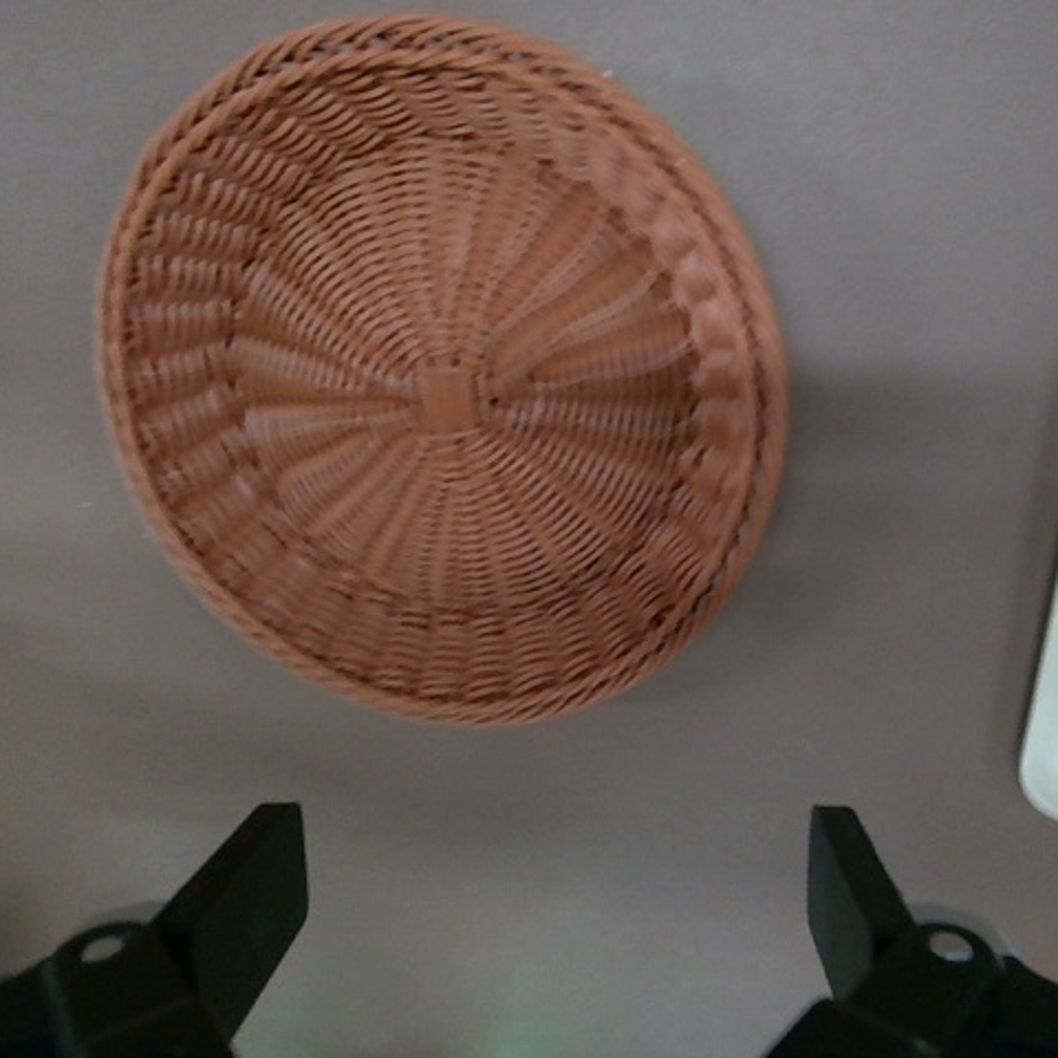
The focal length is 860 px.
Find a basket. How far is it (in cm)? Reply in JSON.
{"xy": [448, 386], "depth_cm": 38.6}
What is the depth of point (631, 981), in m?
0.522
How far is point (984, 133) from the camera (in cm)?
34.0
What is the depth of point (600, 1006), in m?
0.533
